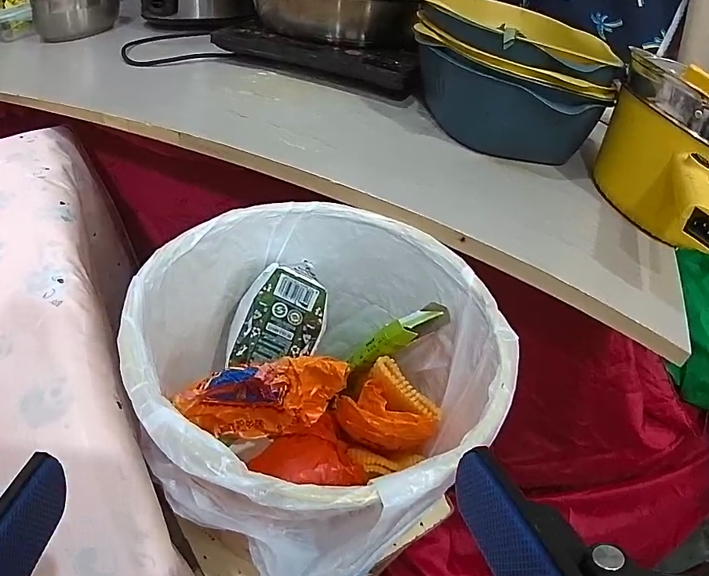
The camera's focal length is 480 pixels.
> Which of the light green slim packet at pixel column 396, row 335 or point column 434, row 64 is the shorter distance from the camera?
The light green slim packet at pixel column 396, row 335.
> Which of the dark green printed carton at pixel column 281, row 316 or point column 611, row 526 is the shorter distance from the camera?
The dark green printed carton at pixel column 281, row 316.
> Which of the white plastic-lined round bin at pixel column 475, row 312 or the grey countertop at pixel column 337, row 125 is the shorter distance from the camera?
The white plastic-lined round bin.
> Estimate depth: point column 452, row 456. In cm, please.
~23.4 cm.
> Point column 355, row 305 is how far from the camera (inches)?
~16.9 in.
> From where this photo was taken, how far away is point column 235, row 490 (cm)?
~20.1 cm.
